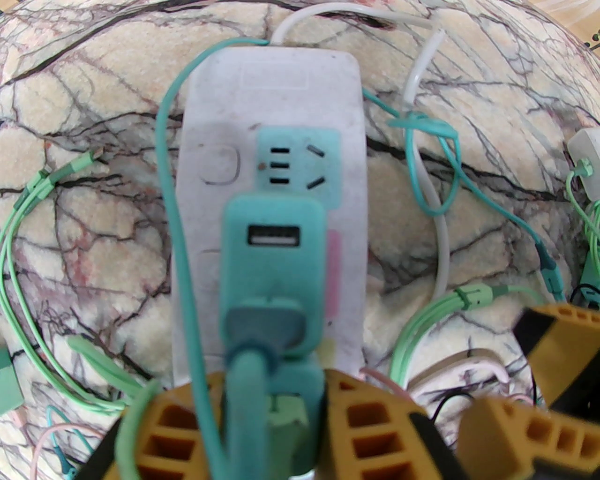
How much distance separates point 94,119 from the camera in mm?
156

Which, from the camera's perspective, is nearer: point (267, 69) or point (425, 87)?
point (267, 69)

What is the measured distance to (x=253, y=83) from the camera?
0.124 m

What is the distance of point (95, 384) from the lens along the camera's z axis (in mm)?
144

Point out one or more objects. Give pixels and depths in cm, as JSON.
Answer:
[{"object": "table", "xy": [71, 93], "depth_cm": 15.8}, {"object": "white power strip", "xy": [281, 89], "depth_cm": 12.4}, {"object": "teal plug", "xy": [272, 263], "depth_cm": 7.5}]

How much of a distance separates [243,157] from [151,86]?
0.088 meters

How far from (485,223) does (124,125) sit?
0.215 metres

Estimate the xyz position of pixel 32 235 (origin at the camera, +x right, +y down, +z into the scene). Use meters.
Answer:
(-0.152, 0.002, 0.151)

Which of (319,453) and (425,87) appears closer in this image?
(319,453)

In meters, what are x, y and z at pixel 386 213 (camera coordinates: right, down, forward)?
(0.056, -0.009, 0.150)

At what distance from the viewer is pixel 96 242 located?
15.0 centimetres

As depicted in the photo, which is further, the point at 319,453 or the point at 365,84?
the point at 365,84

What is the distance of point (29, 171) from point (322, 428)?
0.214 m

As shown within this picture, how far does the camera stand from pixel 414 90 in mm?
151

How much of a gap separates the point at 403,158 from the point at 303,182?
0.068m

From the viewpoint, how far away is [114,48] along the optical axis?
0.524 feet

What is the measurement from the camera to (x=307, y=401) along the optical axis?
69mm

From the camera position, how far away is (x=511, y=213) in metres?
0.149
